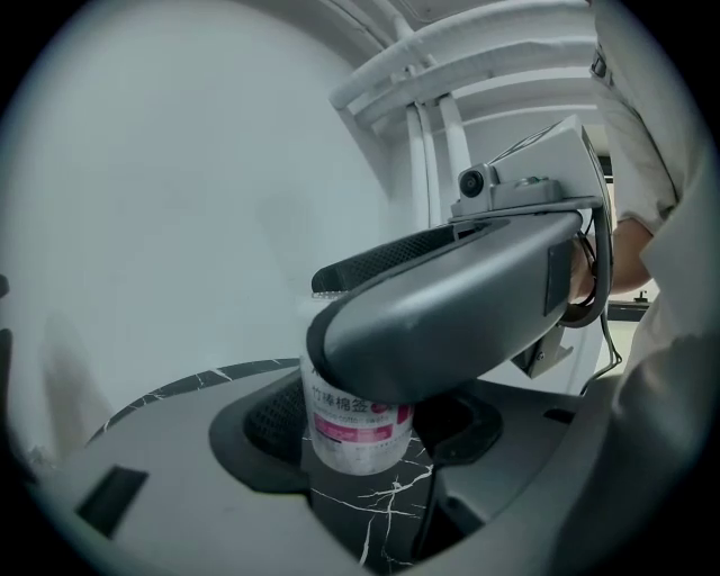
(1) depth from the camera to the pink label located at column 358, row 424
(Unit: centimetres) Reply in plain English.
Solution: It's roughly 4.6 centimeters from the lens.
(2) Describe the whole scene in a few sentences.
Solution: A fisheye view shows a grey gripper with dark textured pads around a white container marked with Chinese characters and a pink band. Beneath it is a black surface with white marble-like veins, and a plain pale wall fills the left side. Part of a person in light clothing is visible on the right, near a small camera mounted on the device.
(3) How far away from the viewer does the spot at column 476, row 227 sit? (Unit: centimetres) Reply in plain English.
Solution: Roughly 10.5 centimeters from the viewpoint.
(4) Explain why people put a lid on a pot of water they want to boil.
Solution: A lid traps heat and steam, so the water boils faster.
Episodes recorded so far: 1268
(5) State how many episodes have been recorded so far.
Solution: 1268 episodes have been recorded so far.
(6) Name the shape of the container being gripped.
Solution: Roughly cylindrical
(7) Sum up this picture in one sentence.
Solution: A grey gripper is closed around a white container with pink and dark printing, above a black surface with white veins.
